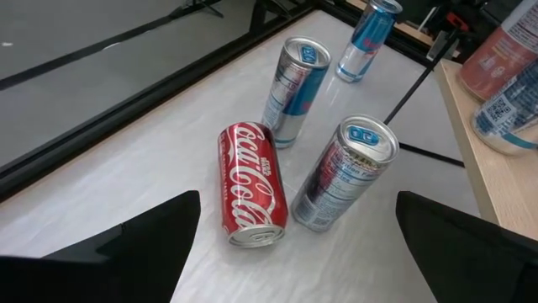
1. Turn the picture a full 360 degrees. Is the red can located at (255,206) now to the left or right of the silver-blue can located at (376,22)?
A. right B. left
B
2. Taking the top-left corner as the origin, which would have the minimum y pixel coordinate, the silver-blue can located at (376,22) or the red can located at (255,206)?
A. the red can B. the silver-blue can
B
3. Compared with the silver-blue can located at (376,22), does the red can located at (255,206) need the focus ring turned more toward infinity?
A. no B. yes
A
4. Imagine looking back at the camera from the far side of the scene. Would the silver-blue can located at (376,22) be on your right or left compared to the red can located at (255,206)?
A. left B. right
A
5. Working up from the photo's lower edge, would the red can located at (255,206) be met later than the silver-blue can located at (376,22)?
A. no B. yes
A
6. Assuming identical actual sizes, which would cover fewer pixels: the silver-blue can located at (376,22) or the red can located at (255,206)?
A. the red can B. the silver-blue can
B
